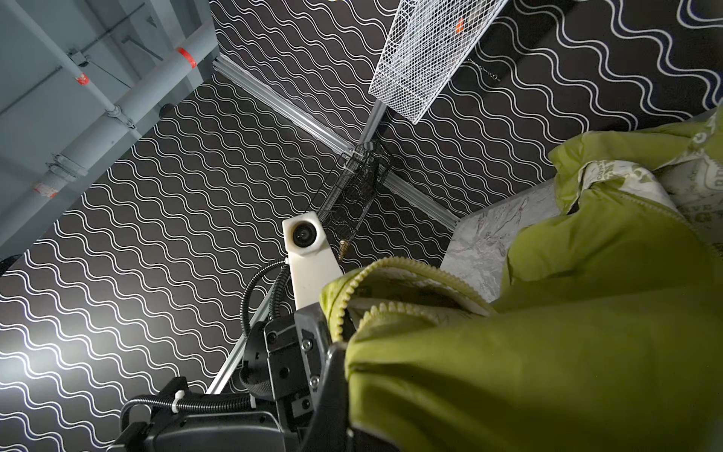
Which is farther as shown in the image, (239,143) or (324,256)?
(239,143)

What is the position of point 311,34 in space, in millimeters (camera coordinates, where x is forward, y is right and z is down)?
(609, -90, -418)

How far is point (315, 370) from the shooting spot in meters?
0.157

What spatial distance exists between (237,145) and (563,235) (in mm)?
819

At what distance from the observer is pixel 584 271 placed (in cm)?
33.3

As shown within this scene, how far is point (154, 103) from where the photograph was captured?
2.096 m

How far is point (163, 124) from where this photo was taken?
2.474 feet

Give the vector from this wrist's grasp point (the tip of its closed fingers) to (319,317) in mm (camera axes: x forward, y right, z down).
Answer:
(66, -18, 7)

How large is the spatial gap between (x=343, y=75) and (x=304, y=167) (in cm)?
28.9

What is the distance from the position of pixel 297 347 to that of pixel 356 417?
0.416ft

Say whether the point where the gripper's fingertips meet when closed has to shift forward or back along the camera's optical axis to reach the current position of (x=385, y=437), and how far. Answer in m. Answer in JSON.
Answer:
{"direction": "back", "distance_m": 0.036}

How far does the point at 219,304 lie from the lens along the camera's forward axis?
26.45 inches

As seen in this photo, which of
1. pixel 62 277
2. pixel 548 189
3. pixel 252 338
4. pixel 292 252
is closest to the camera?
pixel 292 252

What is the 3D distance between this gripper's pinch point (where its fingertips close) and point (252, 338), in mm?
194

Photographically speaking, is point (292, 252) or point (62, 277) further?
point (62, 277)

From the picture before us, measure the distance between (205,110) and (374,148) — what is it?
0.545m

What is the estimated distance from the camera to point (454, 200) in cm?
80.8

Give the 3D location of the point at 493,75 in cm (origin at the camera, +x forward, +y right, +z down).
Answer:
(47.2, 27.1, -25.3)

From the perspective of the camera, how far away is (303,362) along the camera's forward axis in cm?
17.7

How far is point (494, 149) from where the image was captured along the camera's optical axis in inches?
23.28

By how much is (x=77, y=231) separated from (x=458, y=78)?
958 mm

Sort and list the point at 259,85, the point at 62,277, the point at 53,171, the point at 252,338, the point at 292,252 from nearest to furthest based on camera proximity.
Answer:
the point at 292,252
the point at 252,338
the point at 62,277
the point at 259,85
the point at 53,171

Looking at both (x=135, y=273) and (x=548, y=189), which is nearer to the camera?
(x=548, y=189)

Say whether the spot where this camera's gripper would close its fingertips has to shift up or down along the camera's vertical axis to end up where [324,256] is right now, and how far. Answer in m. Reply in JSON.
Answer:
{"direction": "up", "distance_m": 0.022}

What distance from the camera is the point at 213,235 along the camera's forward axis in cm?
71.0

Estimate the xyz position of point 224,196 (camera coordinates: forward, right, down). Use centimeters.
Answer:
(74.4, -36.6, -6.6)

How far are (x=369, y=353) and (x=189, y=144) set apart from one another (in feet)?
2.835
